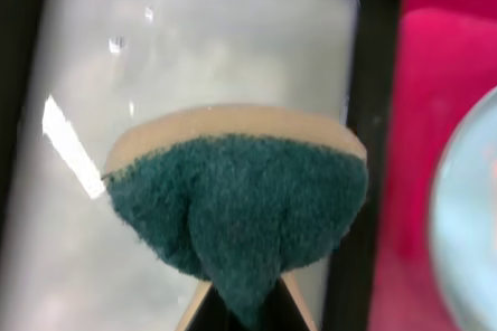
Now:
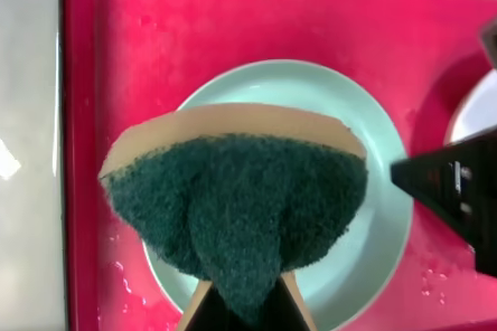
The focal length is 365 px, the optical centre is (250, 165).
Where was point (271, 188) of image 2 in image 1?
moved
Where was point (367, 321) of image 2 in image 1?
out of view
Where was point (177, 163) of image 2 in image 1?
moved
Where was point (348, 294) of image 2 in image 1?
out of view
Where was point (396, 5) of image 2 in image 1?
out of view
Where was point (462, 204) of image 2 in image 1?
out of view
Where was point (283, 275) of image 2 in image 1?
on the gripper
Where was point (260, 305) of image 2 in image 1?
on the gripper
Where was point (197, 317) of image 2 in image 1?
on the gripper
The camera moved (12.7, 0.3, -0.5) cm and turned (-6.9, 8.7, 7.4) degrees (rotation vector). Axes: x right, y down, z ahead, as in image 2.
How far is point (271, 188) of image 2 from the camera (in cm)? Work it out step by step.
Same point in image 1: it moved, so can't triangulate
Depth ≈ 7.4 cm
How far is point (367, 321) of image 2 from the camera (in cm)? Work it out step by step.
Same point in image 1: out of view, so can't triangulate
Depth ≈ 27.3 cm
